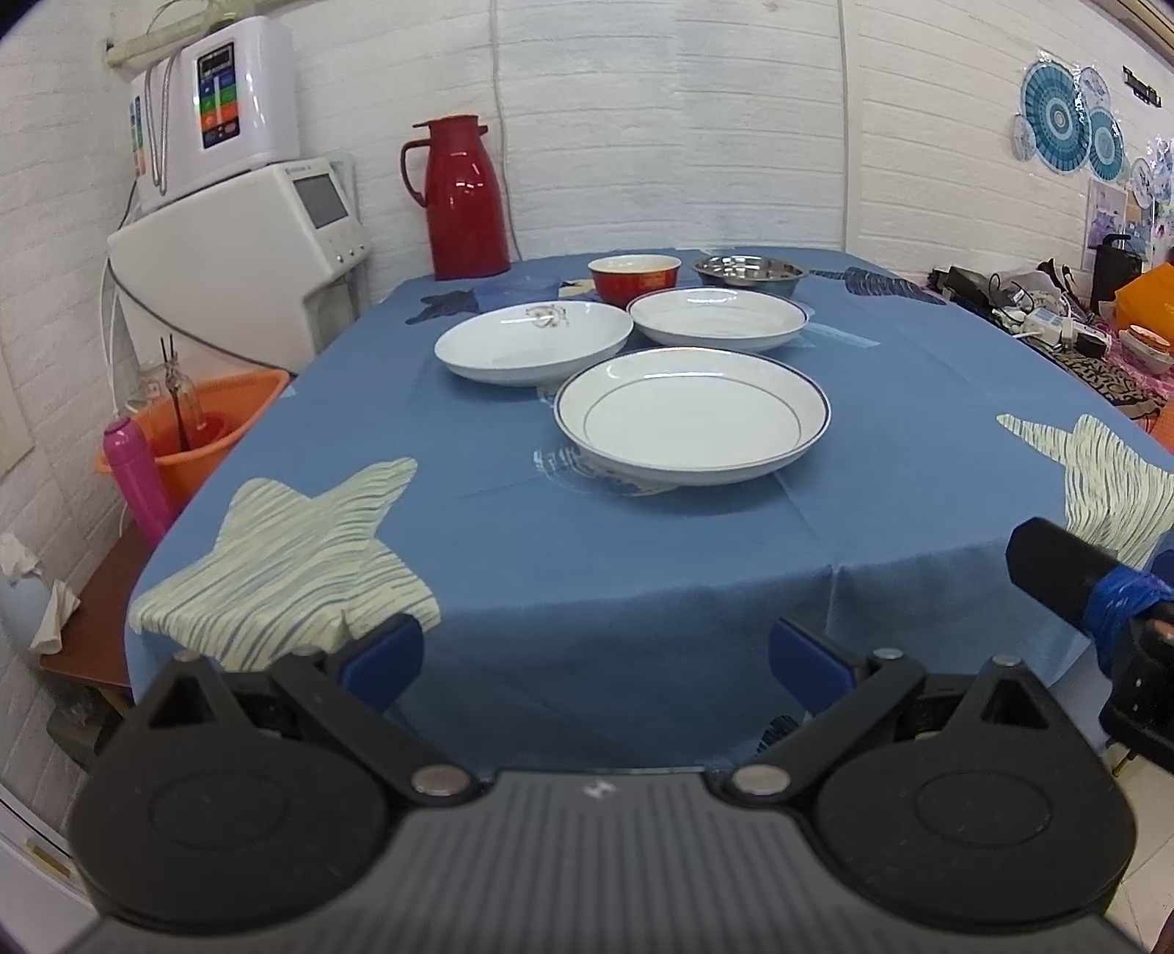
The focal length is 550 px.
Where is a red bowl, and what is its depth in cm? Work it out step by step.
Position in the image: (636, 276)
Edges: (594, 285), (678, 275)
Size in pixels = √((678 − 594)² + (285 − 275)²) = 85 px
Actual size ≈ 9.6 cm
Distance from the camera = focal length × actual size ÷ size in pixels = 550 × 9.6 ÷ 85 = 62.1 cm
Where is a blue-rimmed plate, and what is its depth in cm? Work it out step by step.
Position in the image: (692, 414)
Edges: (555, 416), (830, 416)
Size in pixels = 830 − 555 = 275 px
Actual size ≈ 17.7 cm
Distance from the camera = focal length × actual size ÷ size in pixels = 550 × 17.7 ÷ 275 = 35.4 cm
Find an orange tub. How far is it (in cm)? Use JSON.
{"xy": [200, 434], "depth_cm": 70.5}
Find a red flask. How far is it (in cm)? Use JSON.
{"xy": [458, 197], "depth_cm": 80.6}
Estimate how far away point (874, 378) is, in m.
0.443
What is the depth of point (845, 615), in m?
0.262
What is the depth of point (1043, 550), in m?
0.108
